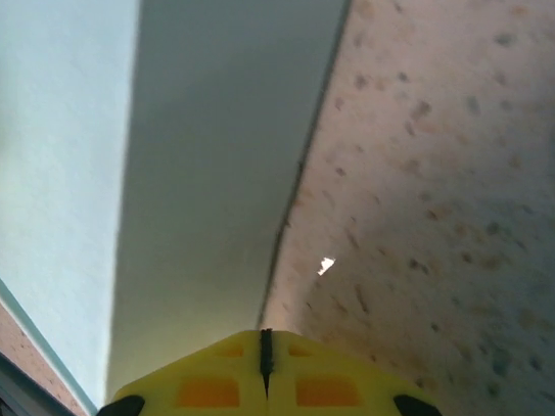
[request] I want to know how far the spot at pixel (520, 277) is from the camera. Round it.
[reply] 7 cm
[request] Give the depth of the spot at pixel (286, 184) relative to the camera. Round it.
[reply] 9 cm
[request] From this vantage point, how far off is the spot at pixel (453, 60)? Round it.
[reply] 7 cm
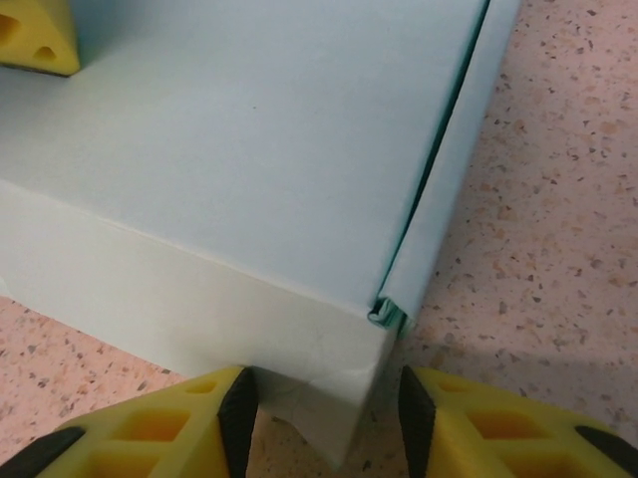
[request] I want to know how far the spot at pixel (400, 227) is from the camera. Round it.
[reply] 7 cm
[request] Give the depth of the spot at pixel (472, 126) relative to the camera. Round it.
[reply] 8 cm
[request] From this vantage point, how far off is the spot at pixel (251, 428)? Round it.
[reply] 10 cm
